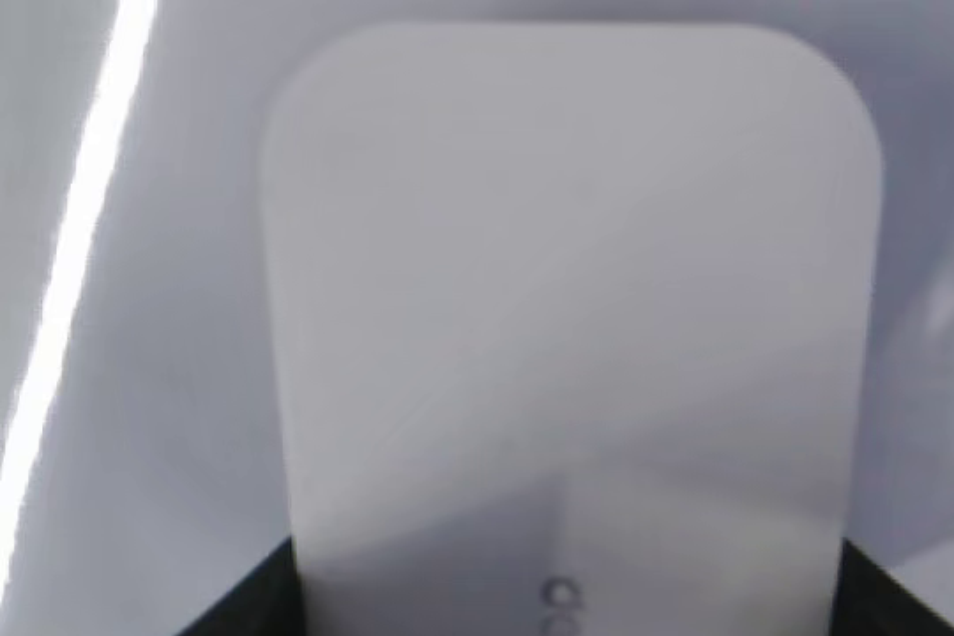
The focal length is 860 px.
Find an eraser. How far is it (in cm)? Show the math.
Location: (569, 391)
Edge pixels: (283, 436), (854, 436)
Size in the image = 854 - 283 = 571 px
Actual size: about 6.0 cm
Distance = focal length * actual size / size in the image = 860 * 6.0 / 571 = 9.0 cm
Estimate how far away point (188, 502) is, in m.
0.162
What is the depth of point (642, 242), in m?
0.086
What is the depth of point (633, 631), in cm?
9.9
